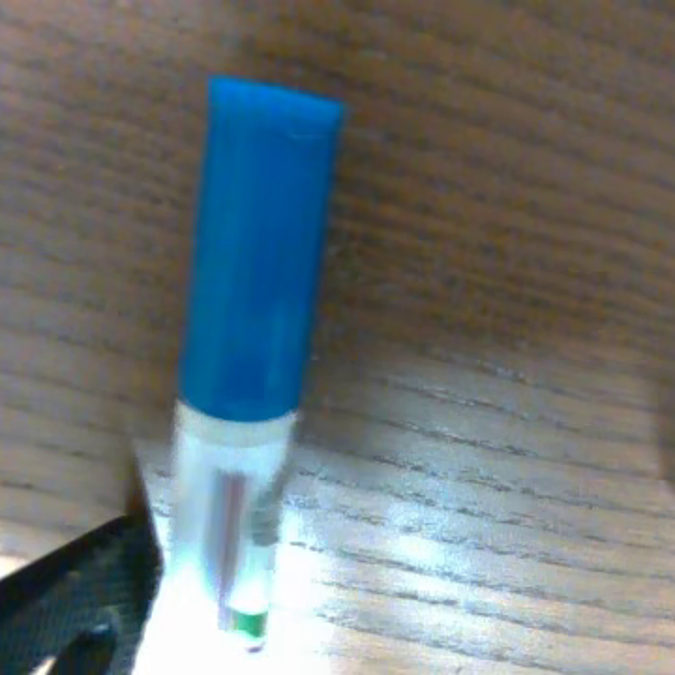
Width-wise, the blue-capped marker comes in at 14 mm.
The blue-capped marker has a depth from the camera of 64 mm.
